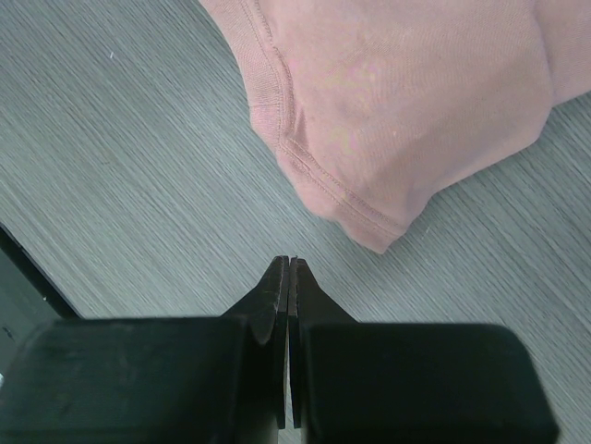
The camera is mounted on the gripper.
measured depth of the surface at (171, 37) (centimetres)	21.6
the surface at (235, 305) vs the surface at (133, 60) nearer	surface at (235, 305)
farther from lens, the surface at (375, 208) or the surface at (340, 264)	surface at (340, 264)
the surface at (348, 287) z distance from camera (centimetres)	22.5
real distance the surface at (235, 305) to the surface at (133, 60) (centimetres)	20.2
the surface at (571, 425) camera depth (centimetres)	21.0
3D distance between the surface at (340, 264) and the surface at (171, 37) (centimetres)	17.1
